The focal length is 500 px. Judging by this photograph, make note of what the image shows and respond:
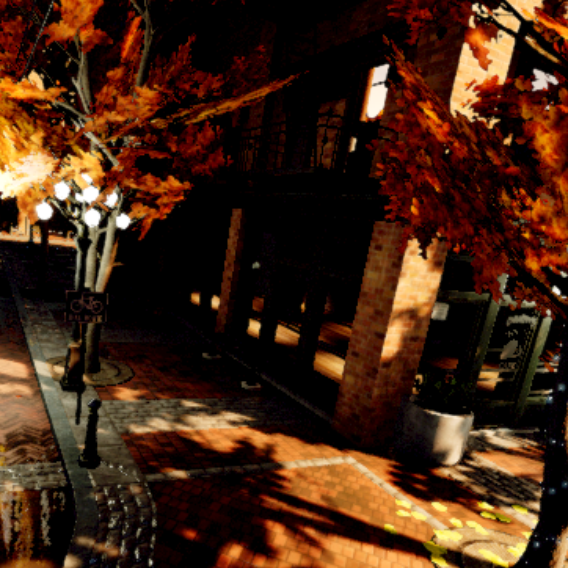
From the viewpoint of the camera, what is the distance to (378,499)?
652 cm

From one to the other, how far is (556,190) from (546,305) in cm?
126

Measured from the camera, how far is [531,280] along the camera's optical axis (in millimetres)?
5048

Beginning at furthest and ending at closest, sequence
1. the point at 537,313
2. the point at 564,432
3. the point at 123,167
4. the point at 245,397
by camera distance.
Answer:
the point at 537,313
the point at 245,397
the point at 123,167
the point at 564,432

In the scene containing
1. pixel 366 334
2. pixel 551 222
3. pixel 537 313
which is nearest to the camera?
pixel 551 222

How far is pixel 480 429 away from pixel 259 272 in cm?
1545

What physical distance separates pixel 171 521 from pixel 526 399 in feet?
25.4

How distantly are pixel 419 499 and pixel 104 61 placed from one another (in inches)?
533

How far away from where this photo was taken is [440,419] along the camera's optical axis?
768 centimetres

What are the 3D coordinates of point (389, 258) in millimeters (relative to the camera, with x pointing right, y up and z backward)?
(1508, 327, -8005)

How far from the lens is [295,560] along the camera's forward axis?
16.0ft

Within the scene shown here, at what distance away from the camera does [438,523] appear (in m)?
6.21

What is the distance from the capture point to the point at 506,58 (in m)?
7.91

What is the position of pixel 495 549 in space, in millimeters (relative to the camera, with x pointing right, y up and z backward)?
(2362, -3061, -5860)

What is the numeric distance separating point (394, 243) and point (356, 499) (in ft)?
12.2

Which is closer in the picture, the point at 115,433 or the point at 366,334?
the point at 115,433

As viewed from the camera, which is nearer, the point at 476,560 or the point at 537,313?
the point at 476,560

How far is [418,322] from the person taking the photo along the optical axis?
819cm

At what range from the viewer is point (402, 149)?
5.30 metres

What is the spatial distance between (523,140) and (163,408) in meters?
6.11

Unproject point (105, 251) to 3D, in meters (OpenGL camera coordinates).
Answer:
(-3.17, 0.55, -8.60)

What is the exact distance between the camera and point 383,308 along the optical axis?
8.00 metres
